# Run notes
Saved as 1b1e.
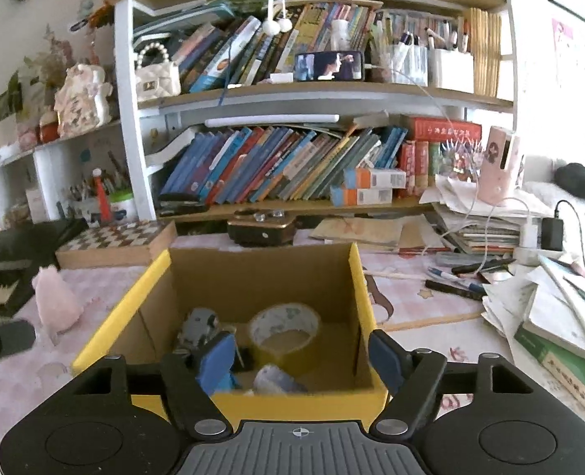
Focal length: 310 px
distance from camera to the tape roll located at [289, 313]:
37.8 cm
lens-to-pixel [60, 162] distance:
81.5 cm
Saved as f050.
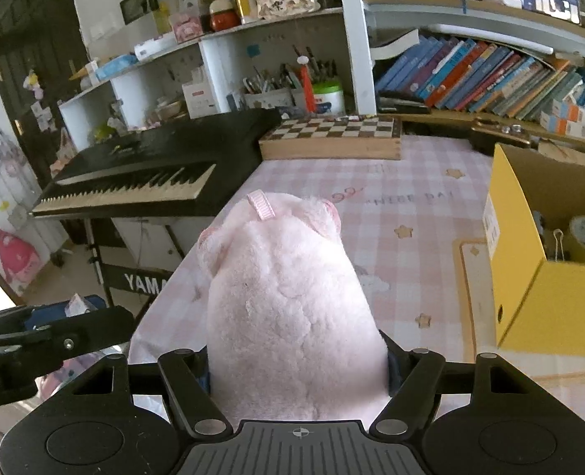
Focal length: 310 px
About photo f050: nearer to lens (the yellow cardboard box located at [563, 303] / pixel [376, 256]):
the yellow cardboard box located at [563, 303]
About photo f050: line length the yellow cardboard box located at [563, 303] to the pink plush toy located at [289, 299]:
23.3 cm
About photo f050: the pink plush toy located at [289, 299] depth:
8.3 cm
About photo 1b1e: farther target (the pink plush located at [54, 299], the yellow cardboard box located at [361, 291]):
the pink plush
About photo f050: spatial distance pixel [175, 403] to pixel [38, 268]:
267.2 cm
